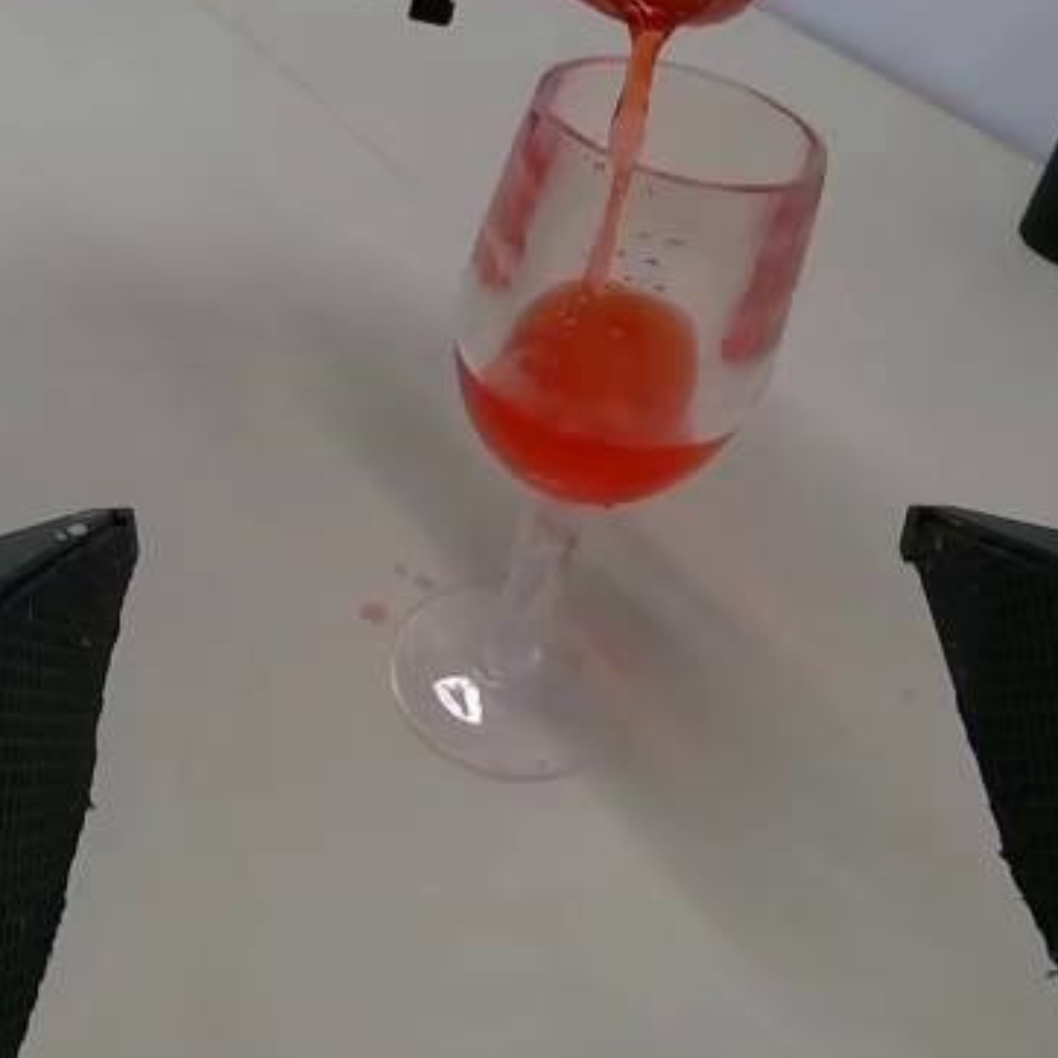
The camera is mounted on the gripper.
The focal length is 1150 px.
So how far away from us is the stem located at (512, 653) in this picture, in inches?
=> 13.2in.
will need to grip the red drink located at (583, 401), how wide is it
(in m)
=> 0.049m.
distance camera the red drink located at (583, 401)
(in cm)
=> 23.9cm.
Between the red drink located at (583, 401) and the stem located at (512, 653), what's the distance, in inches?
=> 4.7in.
